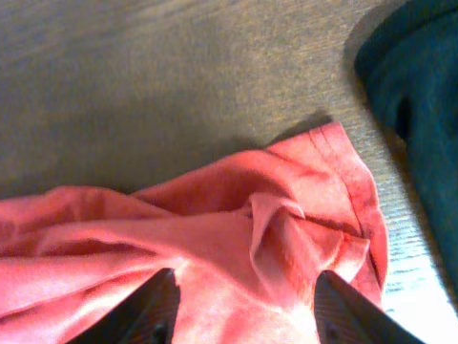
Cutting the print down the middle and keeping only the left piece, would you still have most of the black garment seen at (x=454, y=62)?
No.
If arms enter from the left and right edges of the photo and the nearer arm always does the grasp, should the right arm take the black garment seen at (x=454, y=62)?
Yes.
